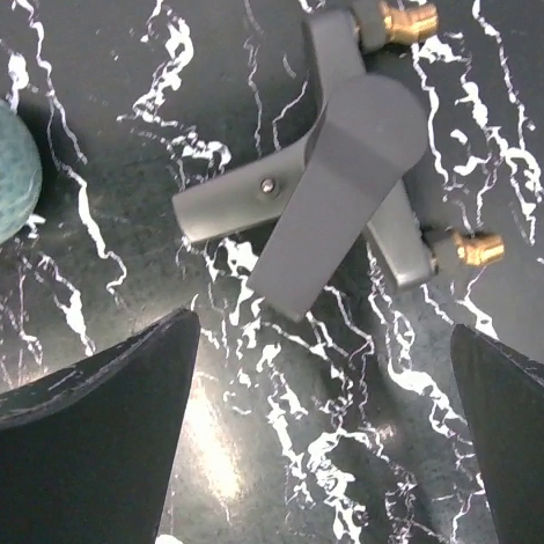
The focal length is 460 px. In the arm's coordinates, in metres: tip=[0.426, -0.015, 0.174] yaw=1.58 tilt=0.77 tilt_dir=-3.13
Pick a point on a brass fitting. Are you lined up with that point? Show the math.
Brass fitting: at (411, 26)
Where the gripper would land, going straight down: (324, 276)
Gap right in the picture ≈ 0.053 m
Gap up in the picture ≈ 0.153 m
Picture right, in the arm's axes = (cos(yaw), sin(yaw)) = (cos(1.58), sin(1.58)) = (-0.009, 1.000)
Picture up, in the arm's axes = (-sin(yaw), cos(yaw)) = (-1.000, -0.009)
Move = gap right × picture right + gap up × picture up = 0.053 × (-0.009, 1.000) + 0.153 × (-1.000, -0.009) = (-0.153, 0.052) m
Goal = tip + move = (0.426, -0.015) + (-0.153, 0.052) = (0.273, 0.037) m
Distance to move = √((-0.153)² + 0.052²) = 0.162 m
Lined up (within 0.02 m)? 0.162 ≥ 0.02, so no
